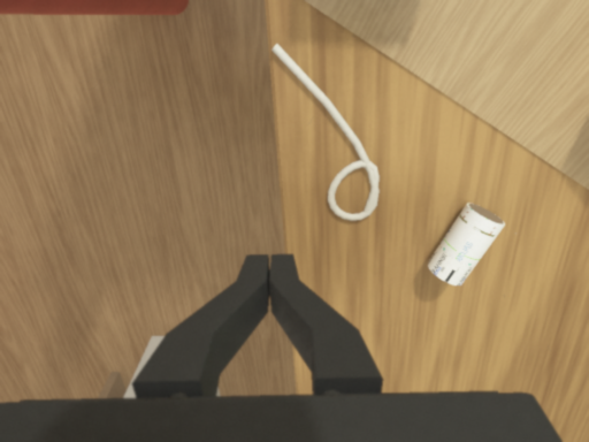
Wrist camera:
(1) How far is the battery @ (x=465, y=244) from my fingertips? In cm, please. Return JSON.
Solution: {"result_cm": 15.7}
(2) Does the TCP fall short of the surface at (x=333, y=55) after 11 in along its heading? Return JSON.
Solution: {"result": false}
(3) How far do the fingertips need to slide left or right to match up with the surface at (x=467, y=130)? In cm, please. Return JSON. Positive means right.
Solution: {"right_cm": 11.6}
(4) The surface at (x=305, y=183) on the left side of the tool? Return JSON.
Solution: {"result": false}
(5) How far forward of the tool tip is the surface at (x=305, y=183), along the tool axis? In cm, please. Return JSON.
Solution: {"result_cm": 12.0}
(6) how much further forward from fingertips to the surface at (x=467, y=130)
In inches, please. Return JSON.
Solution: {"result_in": 4.7}
